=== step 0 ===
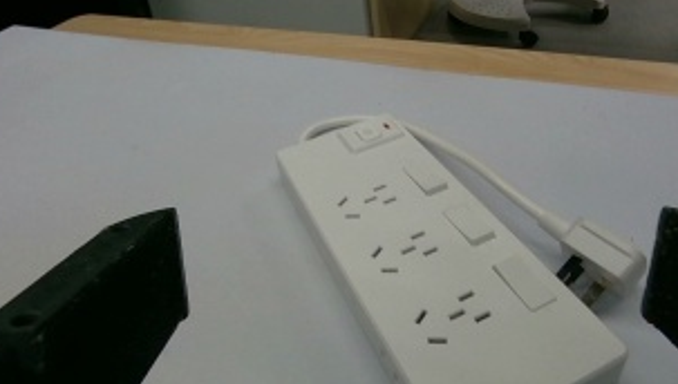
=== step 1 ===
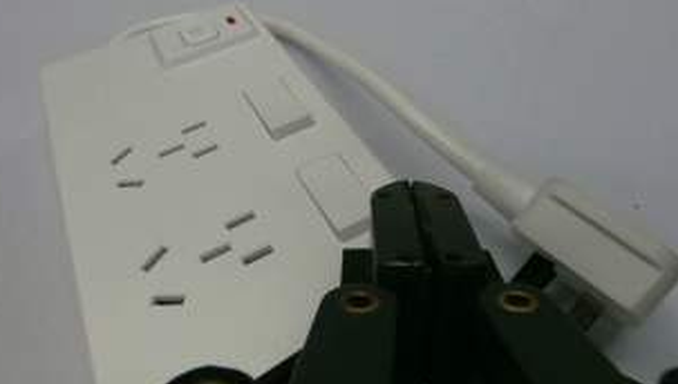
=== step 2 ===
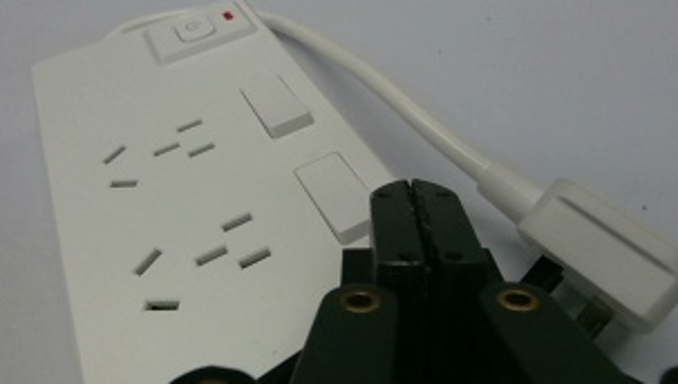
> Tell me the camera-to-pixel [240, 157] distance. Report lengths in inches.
Maybe 5.6 in.
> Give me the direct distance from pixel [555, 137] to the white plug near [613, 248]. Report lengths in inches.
Approximately 3.0 in.
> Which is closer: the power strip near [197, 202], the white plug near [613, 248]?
The white plug is nearer the lens.
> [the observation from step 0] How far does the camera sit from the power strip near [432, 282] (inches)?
I'd say 8.9 in.
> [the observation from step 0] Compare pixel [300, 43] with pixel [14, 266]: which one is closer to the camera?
Pixel [14, 266], it seems.
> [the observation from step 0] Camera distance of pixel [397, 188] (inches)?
I'd estimate 10.9 in.
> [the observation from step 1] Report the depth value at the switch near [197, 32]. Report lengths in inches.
The camera is 7.6 in from the switch near [197, 32].
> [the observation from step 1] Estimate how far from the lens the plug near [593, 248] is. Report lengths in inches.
Its depth is about 4.1 in.
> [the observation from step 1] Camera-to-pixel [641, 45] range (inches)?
7.8 in or so.
